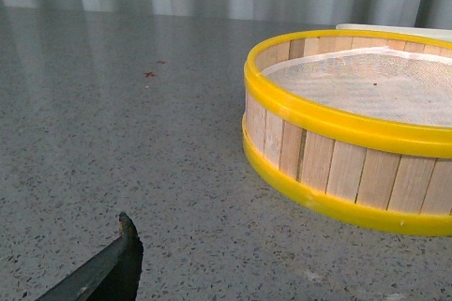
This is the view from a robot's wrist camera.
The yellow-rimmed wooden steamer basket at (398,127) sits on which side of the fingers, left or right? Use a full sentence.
Aligning the TCP with the yellow-rimmed wooden steamer basket at (398,127) requires a shift to the right.

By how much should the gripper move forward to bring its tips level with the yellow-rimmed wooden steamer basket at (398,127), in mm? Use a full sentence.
Along the gripper's pointing direction, the yellow-rimmed wooden steamer basket at (398,127) lies ahead of the fingertips by 92 mm.

